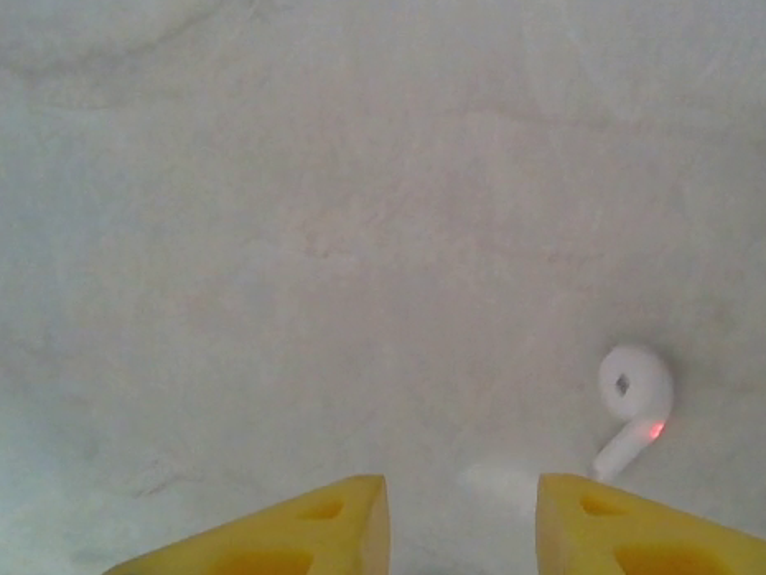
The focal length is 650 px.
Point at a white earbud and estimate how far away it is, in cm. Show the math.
Pixel: (635, 378)
Opposite edges: (631, 460), (638, 347)
Size in the image = √((638 − 631)² + (460 − 347)²) = 113 px
True size ≈ 2.7 cm
Distance from the camera = focal length × true size ÷ size in the image = 650 × 2.7 ÷ 113 = 15.5 cm
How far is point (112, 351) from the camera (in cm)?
22.8
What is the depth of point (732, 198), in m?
0.131
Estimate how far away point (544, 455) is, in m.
0.158
